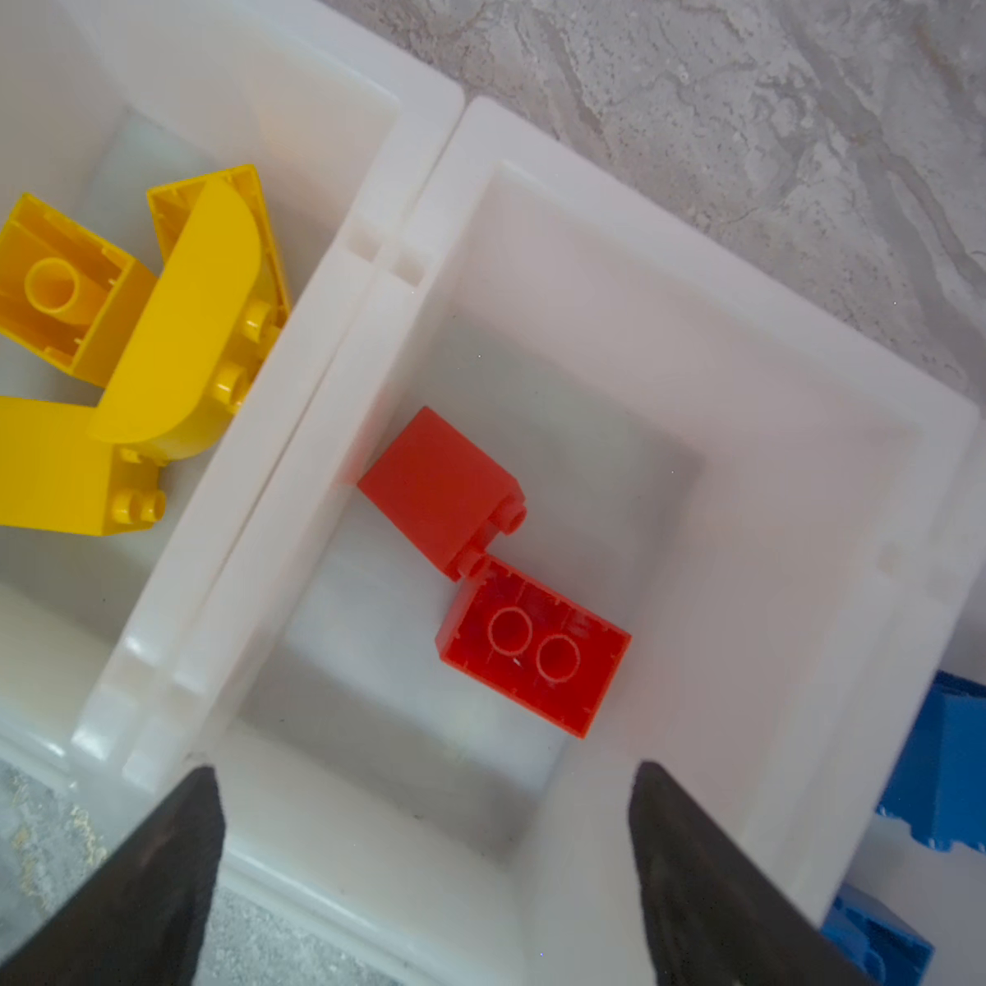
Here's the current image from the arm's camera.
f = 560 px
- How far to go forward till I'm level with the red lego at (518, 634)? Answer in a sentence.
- Along where the gripper points, the separation between its tips and the red lego at (518, 634) is 6.4 cm.
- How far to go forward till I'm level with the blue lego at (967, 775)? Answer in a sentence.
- Along where the gripper points, the separation between its tips and the blue lego at (967, 775) is 4.0 cm.
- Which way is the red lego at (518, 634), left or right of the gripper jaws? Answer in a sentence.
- Measured against the claw, the red lego at (518, 634) lies right.
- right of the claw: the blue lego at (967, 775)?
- Yes
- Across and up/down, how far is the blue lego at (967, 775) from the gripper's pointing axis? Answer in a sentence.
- To center the blue lego at (967, 775) on the tool axis, the gripper moves 15.5 cm right and 5.2 cm down.
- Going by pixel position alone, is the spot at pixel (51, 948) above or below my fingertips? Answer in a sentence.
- The spot at pixel (51, 948) appears below the fingertips in the shot.
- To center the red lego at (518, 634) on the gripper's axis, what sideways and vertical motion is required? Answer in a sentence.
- In the end effector's frame, pointing the fingers straight at the red lego at (518, 634) calls for a shift of 3.0 cm right and 2.3 cm down.
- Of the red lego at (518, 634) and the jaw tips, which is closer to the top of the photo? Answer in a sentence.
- The red lego at (518, 634) is closer to the top edge than the jaw tips.
